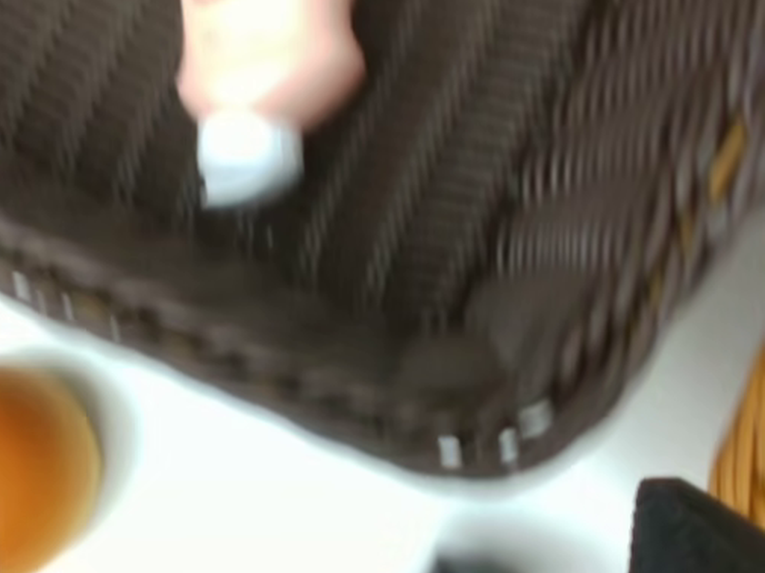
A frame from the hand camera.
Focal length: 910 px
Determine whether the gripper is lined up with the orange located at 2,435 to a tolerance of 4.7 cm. Nope
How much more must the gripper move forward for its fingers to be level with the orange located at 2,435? 0.108 m
